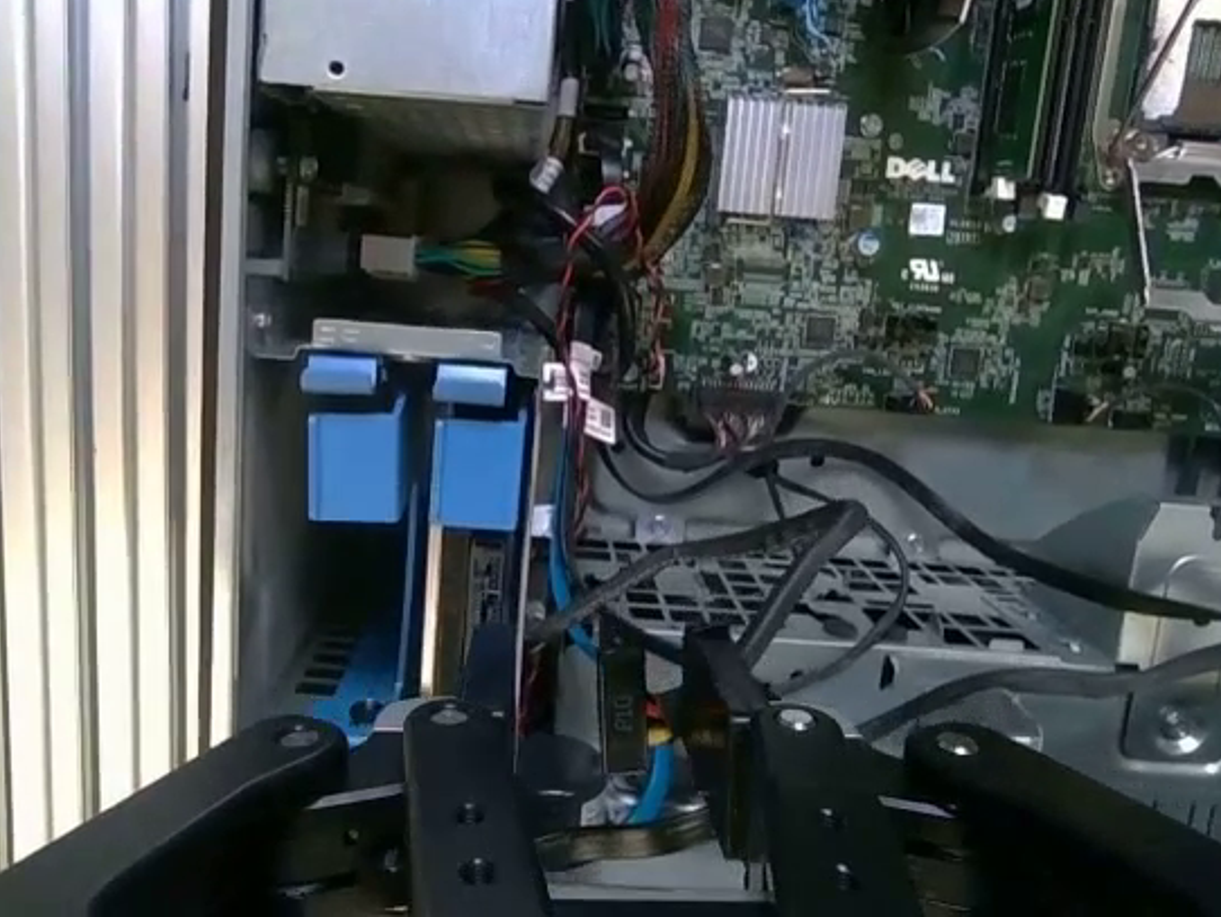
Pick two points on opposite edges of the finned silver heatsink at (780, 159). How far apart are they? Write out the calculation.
Physical size ≈ 4.3 cm
Edge pixels: (777, 217), (785, 98)
Size in pixels = sqrt((785 - 777)^2 + (217 - 98)^2) = 119 px
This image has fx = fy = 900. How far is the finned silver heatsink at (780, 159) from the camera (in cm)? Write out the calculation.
Distance from the camera = focal length * physical size / size in pixels = 900 * 4.3 / 119 = 32.5 cm
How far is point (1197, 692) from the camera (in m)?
0.28
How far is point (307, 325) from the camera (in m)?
0.23
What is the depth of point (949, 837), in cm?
10.3
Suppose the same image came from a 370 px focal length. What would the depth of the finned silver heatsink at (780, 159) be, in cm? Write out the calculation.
Distance from the camera = focal length * physical size / size in pixels = 370 * 4.3 / 119 = 13.4 cm
